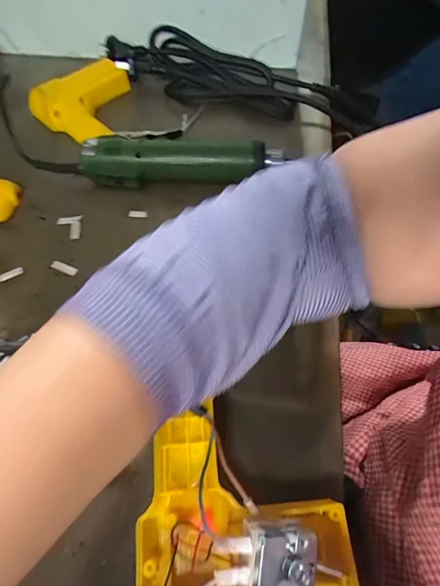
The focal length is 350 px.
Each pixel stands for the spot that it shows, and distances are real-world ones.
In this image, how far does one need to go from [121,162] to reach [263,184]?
207 mm

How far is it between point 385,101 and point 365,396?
773 mm

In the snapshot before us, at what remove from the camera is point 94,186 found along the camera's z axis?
35.7cm

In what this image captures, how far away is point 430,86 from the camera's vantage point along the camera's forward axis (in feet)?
2.579

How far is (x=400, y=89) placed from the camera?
81.6 centimetres

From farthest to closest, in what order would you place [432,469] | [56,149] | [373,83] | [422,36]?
1. [373,83]
2. [422,36]
3. [56,149]
4. [432,469]

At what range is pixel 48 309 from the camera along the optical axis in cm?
30.5

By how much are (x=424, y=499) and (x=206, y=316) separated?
14.7 centimetres

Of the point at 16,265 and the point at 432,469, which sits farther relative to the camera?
the point at 16,265

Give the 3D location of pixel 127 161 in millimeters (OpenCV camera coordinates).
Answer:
(-90, -128, 344)

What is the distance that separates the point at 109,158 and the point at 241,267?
9.76 inches

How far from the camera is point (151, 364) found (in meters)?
0.135

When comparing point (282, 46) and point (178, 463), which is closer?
point (178, 463)

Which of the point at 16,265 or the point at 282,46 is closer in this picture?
the point at 16,265

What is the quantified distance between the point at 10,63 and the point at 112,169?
28.0 centimetres

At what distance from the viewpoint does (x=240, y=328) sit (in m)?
0.164

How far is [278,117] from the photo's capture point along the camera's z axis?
16.44 inches

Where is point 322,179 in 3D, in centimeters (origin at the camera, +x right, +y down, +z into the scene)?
(5.1, -5.7, 17.6)

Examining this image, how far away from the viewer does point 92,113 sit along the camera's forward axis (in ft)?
1.391

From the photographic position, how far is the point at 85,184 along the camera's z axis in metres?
0.361

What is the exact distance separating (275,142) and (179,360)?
35.7 centimetres

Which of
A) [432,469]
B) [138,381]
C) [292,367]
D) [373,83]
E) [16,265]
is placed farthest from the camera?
[373,83]

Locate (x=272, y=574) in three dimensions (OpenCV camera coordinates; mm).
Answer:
(27, 144, 179)
